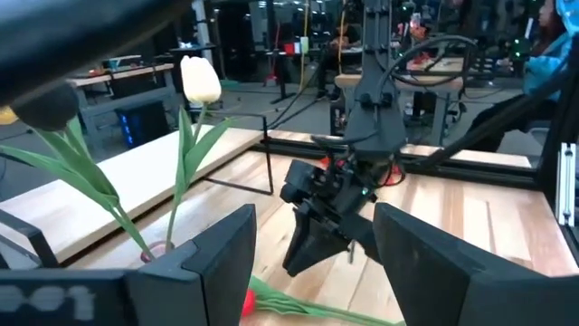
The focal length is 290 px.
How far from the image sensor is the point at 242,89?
5456 mm

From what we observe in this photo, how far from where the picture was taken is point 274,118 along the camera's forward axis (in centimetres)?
395.8

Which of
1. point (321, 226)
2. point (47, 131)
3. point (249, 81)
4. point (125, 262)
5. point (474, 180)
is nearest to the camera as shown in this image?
point (47, 131)

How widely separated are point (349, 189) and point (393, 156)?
2.65 inches

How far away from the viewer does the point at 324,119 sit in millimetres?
3856

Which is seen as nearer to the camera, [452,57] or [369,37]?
[369,37]

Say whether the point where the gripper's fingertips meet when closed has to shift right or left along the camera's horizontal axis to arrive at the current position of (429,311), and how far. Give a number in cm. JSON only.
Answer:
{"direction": "right", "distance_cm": 2.4}

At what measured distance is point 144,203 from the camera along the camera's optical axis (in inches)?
14.72

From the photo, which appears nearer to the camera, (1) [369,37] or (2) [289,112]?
(1) [369,37]

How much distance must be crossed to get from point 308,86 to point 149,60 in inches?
89.64

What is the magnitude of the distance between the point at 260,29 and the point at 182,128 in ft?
16.939

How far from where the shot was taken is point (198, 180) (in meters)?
0.745

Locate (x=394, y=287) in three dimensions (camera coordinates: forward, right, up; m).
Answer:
(0.090, 0.032, -0.038)

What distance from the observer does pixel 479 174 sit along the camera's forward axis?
645 millimetres

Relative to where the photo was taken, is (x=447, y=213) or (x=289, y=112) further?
(x=289, y=112)

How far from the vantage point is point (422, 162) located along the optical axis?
693mm

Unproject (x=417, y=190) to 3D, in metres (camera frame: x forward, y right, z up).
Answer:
(0.633, 0.273, -0.054)

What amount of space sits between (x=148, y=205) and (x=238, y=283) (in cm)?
34.4

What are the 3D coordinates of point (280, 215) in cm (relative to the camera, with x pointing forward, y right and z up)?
(58.7, -2.1, -9.8)

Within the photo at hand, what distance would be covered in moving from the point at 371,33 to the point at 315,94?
14.845 ft

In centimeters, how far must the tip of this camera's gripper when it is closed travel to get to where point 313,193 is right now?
25.9

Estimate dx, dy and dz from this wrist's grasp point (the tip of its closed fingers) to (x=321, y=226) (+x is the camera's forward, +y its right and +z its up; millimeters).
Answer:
(240, 26, -54)

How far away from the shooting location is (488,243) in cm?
47.1

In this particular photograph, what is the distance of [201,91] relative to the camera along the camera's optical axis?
288 millimetres

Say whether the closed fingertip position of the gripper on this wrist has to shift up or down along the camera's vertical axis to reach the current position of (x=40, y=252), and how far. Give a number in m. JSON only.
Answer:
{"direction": "down", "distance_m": 0.064}

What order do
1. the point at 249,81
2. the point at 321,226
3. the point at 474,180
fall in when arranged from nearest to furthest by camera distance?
1. the point at 321,226
2. the point at 474,180
3. the point at 249,81

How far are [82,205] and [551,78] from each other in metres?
0.782
